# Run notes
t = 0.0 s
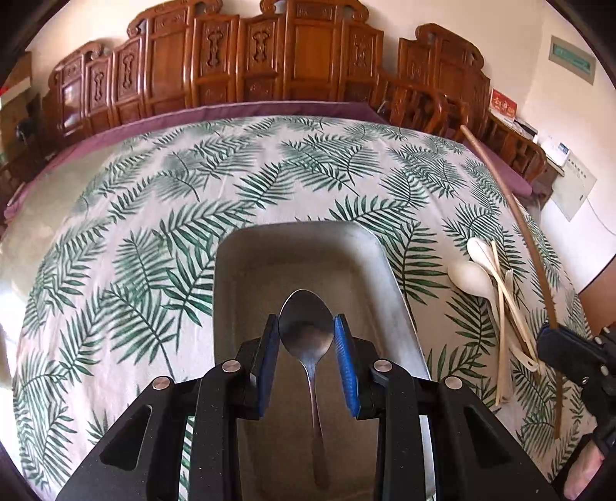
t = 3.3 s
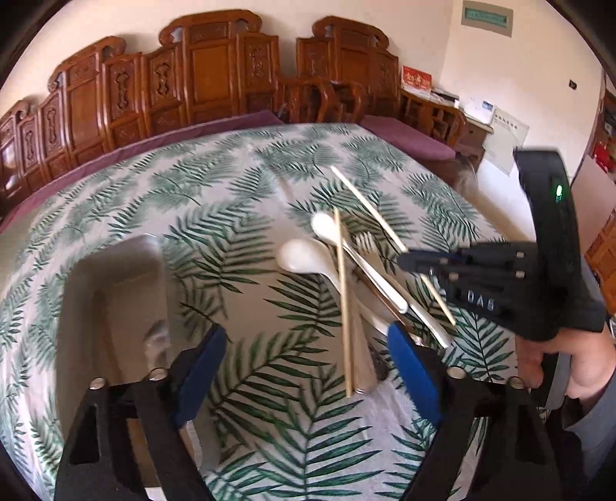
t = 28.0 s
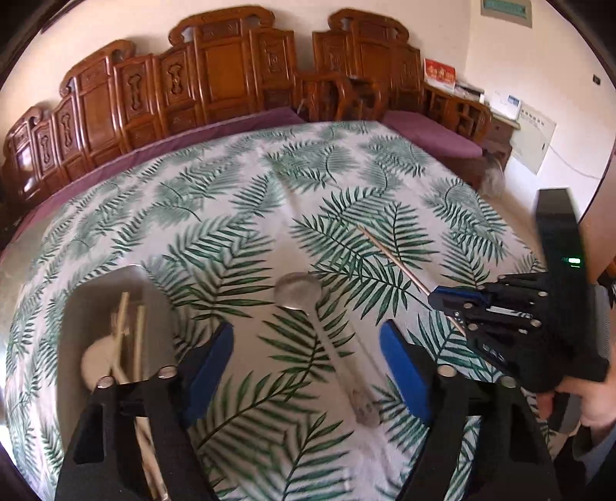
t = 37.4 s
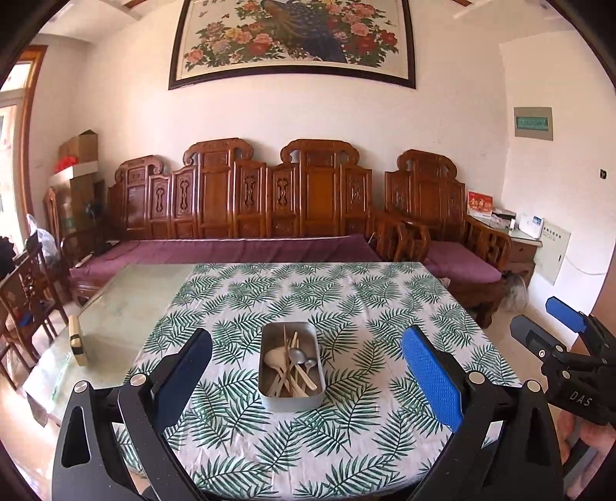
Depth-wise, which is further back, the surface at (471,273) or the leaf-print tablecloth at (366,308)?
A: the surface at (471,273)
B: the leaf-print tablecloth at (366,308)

A

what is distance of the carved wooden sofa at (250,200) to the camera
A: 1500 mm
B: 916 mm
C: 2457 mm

A

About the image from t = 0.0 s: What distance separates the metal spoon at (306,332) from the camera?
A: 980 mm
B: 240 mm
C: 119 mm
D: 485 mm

C

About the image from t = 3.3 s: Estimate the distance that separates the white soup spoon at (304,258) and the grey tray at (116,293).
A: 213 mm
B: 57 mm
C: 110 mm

A

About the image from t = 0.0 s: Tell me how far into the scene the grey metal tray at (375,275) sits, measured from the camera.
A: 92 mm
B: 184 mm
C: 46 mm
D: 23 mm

B

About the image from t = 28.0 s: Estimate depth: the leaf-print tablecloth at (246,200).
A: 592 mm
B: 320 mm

B

